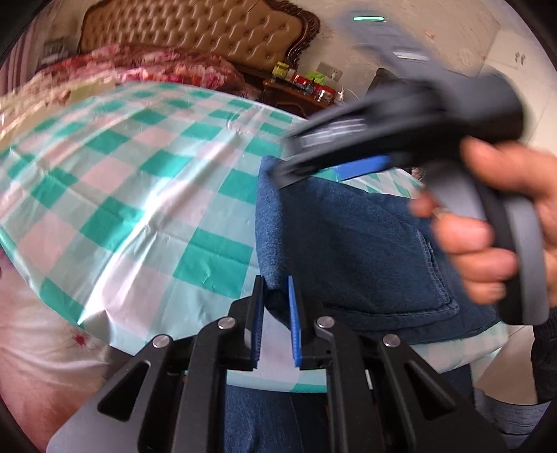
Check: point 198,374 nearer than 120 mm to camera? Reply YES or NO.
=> YES.
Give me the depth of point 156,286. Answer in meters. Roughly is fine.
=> ~0.14 m.
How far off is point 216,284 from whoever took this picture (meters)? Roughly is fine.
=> ~0.16 m.
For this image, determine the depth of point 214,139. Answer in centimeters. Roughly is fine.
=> ~31 cm.
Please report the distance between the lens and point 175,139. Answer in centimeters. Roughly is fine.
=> ~28 cm.
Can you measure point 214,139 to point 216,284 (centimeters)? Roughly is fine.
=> ~24 cm.
